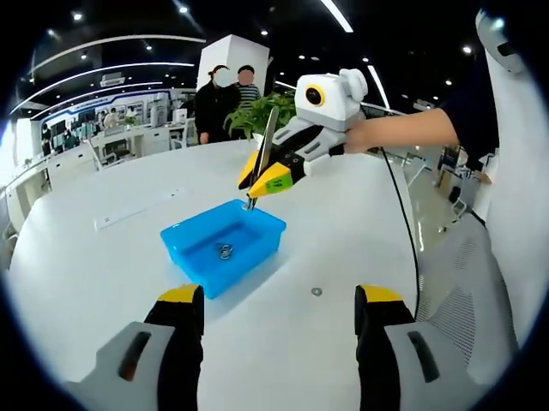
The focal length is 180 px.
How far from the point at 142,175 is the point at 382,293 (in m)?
0.75

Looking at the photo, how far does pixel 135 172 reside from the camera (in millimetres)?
552

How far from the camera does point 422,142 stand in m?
0.21

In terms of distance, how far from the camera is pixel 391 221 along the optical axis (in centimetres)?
44.8

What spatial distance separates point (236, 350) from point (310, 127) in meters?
0.29

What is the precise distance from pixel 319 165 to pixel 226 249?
199 mm

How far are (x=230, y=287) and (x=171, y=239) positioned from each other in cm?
11.7

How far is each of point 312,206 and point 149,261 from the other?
15.44 inches

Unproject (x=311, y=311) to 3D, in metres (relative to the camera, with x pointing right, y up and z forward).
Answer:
(0.044, -0.138, 0.207)

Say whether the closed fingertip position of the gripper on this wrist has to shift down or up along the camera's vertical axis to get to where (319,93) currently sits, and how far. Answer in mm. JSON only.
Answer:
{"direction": "up", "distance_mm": 185}

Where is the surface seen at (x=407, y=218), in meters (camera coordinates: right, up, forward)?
(0.411, -0.040, 0.474)

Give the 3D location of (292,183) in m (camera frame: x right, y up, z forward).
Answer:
(0.016, 0.025, 0.195)

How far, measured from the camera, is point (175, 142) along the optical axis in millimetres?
2207

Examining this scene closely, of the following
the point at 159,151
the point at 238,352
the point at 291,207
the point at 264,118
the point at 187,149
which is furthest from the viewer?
the point at 159,151

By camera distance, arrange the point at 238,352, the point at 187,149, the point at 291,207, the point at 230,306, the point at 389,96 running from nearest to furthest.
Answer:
the point at 238,352 < the point at 230,306 < the point at 291,207 < the point at 187,149 < the point at 389,96

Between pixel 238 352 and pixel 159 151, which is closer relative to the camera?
pixel 238 352

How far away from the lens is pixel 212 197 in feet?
1.48

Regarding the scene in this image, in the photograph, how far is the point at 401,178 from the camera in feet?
3.16

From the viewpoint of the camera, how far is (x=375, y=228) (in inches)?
16.05

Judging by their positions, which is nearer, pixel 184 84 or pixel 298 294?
pixel 298 294

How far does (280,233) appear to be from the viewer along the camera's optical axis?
11.35 inches

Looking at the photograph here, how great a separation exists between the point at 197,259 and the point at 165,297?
19.2 cm

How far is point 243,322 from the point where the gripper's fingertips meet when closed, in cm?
11.4

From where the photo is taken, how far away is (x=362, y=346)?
64 millimetres

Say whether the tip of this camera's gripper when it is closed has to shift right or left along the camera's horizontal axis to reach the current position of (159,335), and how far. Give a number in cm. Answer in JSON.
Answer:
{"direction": "left", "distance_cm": 5.2}

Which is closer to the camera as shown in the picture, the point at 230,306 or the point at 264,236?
the point at 230,306

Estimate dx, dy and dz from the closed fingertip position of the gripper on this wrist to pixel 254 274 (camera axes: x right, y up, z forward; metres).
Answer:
(-0.039, -0.043, 0.139)
